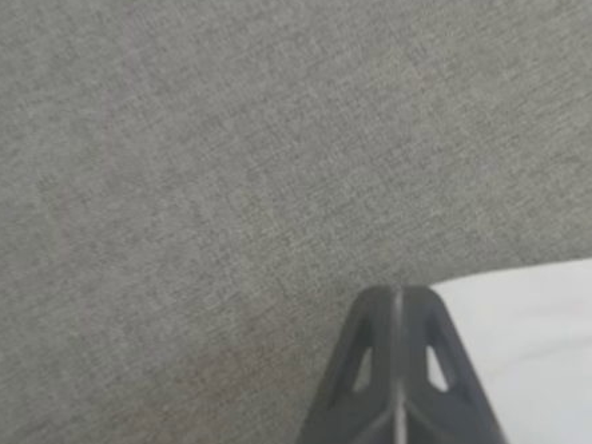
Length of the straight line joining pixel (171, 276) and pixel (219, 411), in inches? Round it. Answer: Close to 1 in.
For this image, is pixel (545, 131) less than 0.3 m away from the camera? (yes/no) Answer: Yes.
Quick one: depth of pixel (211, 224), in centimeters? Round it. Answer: Pixel (211, 224) sits about 14 cm away.
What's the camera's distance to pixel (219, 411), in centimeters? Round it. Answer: 13 cm.
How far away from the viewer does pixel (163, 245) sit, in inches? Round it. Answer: It's roughly 6 in from the lens.
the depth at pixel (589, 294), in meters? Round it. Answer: About 0.14 m from the camera.
